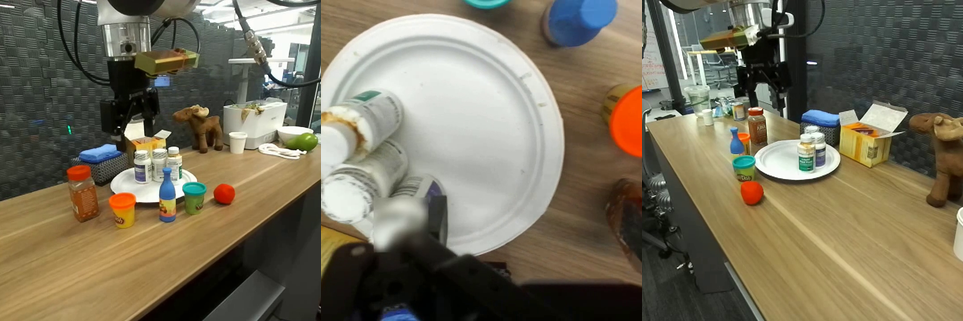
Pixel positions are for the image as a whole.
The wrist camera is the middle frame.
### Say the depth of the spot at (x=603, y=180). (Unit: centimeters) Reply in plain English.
I'd say 30.0 cm.

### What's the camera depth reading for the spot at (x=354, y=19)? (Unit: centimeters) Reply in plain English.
Somewhere near 26.4 cm.

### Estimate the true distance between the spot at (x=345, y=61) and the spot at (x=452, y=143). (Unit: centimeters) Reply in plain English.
Roughly 10.9 cm in a straight line.

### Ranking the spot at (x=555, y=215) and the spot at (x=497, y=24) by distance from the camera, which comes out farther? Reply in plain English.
The spot at (x=555, y=215) is further.

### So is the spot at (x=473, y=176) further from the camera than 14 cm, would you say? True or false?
true

